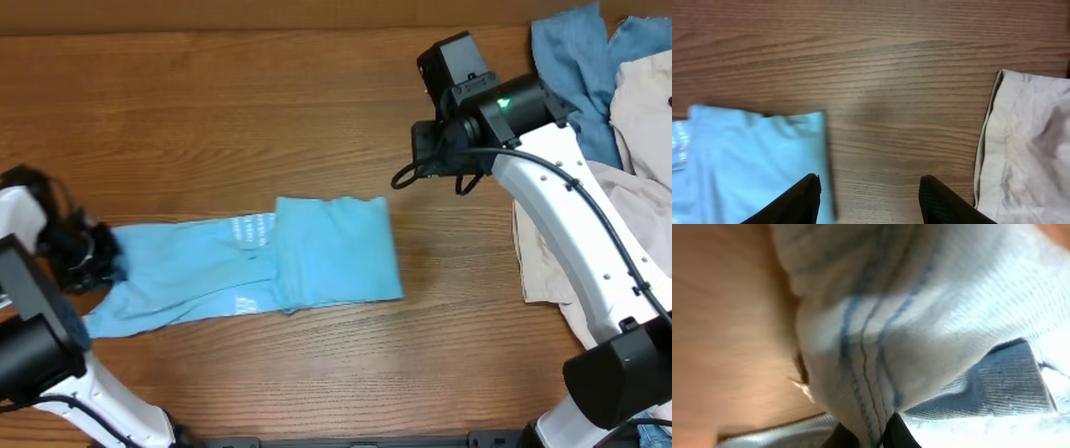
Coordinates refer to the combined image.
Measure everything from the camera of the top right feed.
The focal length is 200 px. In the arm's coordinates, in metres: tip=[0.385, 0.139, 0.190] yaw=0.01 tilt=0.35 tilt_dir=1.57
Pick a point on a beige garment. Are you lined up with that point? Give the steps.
Beige garment: at (1026, 143)
Spot straight below the gripper: (869, 125)
Offset right in the image ≈ 0.219 m
Offset up in the image ≈ -0.023 m
Image right, in the arm's axes = (cos(yaw), sin(yaw)) = (cos(0.01), sin(0.01)) = (1.000, 0.010)
Image up, in the arm's axes = (-sin(yaw), cos(yaw)) = (-0.010, 1.000)
Move = offset right × image right + offset up × image up = 0.219 × (1.000, 0.010) + (-0.023) × (-0.010, 1.000) = (0.219, -0.021) m
Goal = tip + move = (0.385, 0.139) + (0.219, -0.021) = (0.604, 0.118) m
Distance to move = √(0.219² + (-0.021)²) = 0.220 m
Lined up (within 0.02 m)? 0.220 ≥ 0.02, so no
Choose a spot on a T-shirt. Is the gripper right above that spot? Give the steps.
T-shirt: at (753, 162)
Spot straight below the gripper: (869, 125)
Offset right in the image ≈ -0.160 m
Offset up in the image ≈ -0.050 m
Image right, in the arm's axes = (cos(yaw), sin(yaw)) = (cos(0.01), sin(0.01)) = (1.000, 0.010)
Image up, in the arm's axes = (-sin(yaw), cos(yaw)) = (-0.010, 1.000)
Move = offset right × image right + offset up × image up = -0.160 × (1.000, 0.010) + (-0.050) × (-0.010, 1.000) = (-0.160, -0.052) m
Goal = tip + move = (0.385, 0.139) + (-0.160, -0.052) = (0.225, 0.087) m
Distance to move = √((-0.160)² + (-0.052)²) = 0.168 m
Lined up (within 0.02 m)? 0.168 ≥ 0.02, so no
